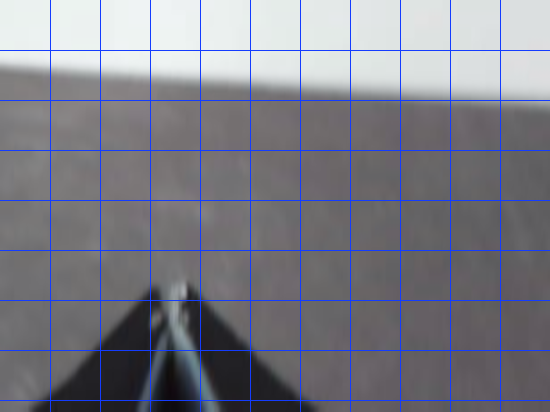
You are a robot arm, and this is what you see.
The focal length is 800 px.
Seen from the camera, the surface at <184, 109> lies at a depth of 73 centimetres.
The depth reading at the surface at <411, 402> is 41 centimetres.
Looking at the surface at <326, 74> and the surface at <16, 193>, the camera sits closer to the surface at <16, 193>.
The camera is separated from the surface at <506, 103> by 77 centimetres.
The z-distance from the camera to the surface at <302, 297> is 49 centimetres.
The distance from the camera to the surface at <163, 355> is 11 centimetres.
